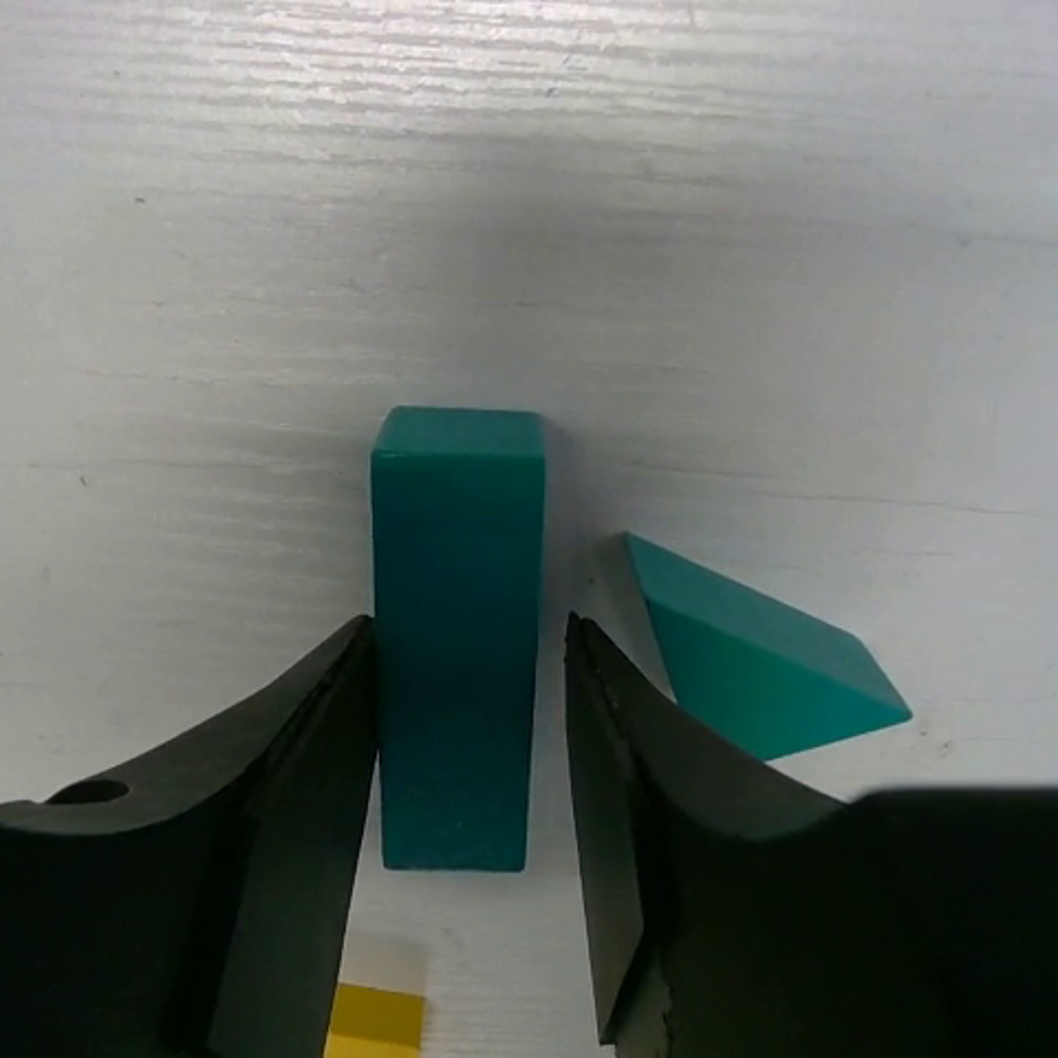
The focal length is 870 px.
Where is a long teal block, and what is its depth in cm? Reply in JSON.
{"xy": [457, 472], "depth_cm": 12.0}
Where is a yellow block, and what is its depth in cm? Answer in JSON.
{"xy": [373, 1023], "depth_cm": 18.6}
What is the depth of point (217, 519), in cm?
14.8
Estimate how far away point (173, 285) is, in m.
0.133
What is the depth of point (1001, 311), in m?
0.135
